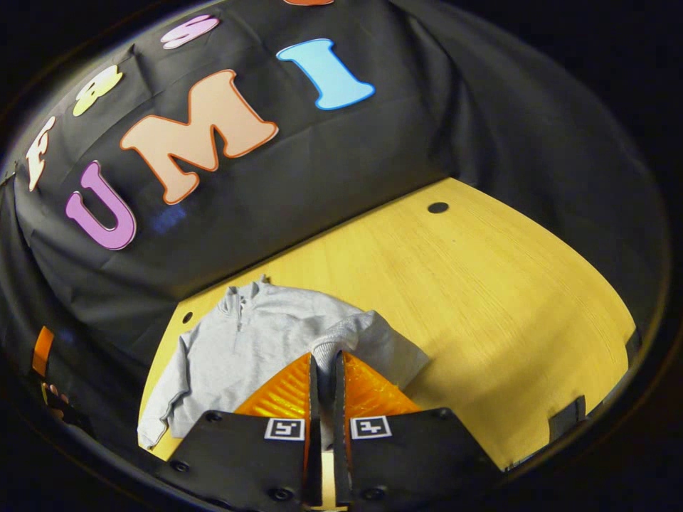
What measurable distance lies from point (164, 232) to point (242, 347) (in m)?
0.47

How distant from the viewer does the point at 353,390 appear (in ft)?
0.30

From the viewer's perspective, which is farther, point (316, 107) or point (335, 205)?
point (335, 205)

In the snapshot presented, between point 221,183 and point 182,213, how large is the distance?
0.518 ft

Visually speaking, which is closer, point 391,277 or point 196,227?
point 391,277

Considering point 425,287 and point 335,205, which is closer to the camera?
point 425,287

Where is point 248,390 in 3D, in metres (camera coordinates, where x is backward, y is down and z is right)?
(-0.300, 0.259, -0.154)

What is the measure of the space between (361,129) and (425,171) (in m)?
0.23

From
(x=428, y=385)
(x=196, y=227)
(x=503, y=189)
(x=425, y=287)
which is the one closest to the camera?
(x=428, y=385)

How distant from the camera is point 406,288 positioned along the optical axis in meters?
0.39

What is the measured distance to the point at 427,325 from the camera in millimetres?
313

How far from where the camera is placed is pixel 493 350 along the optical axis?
229 millimetres

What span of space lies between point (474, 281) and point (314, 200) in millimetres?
447

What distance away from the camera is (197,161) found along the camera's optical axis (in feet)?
1.49

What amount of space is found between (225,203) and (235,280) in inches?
11.24

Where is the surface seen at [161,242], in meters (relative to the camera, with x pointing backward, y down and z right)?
(-0.543, -0.051, -0.553)

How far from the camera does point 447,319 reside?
0.998 feet

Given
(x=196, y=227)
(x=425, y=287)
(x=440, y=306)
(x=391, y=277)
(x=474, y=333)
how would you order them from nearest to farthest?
(x=474, y=333) → (x=440, y=306) → (x=425, y=287) → (x=391, y=277) → (x=196, y=227)

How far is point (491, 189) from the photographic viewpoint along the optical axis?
64.9 cm

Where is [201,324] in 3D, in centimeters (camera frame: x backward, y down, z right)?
(-51.0, 21.1, -37.7)

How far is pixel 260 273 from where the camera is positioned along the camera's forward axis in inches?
25.37

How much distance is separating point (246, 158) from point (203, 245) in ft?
1.05

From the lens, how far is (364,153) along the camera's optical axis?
54.3 centimetres
